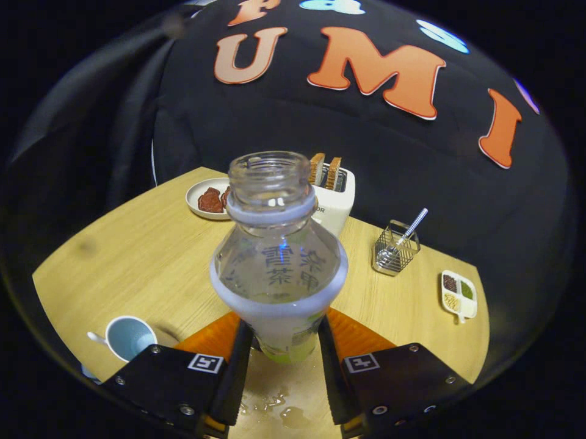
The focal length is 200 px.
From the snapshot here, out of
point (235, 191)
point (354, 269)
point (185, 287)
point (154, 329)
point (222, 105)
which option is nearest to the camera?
point (235, 191)

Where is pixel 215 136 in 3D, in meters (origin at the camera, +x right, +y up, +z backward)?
(-0.293, 0.365, -0.663)

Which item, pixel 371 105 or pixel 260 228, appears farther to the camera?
pixel 371 105

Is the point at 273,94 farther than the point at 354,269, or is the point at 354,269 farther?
the point at 273,94

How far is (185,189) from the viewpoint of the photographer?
22.53 inches

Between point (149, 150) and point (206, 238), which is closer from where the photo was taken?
point (206, 238)

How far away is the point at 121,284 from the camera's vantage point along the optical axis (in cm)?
24.9

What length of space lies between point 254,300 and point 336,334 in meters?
0.061

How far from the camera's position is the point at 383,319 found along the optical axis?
280mm

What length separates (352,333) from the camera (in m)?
0.095

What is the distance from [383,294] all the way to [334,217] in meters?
0.203

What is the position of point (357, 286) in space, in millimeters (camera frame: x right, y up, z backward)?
(123, -143, -346)

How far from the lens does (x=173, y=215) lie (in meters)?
0.445

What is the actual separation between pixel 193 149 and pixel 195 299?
726 mm

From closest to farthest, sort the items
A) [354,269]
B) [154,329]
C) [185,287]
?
[154,329] → [185,287] → [354,269]

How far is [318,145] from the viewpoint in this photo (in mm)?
528

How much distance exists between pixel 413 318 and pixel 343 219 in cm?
26.4

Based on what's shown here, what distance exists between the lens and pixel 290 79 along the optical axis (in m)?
0.443

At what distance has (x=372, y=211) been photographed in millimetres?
556

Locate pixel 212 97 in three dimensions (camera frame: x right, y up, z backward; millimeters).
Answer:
(-293, 527, -571)

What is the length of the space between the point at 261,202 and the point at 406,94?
0.535m

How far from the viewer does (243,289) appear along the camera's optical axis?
0.075 m

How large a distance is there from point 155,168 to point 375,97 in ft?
3.563
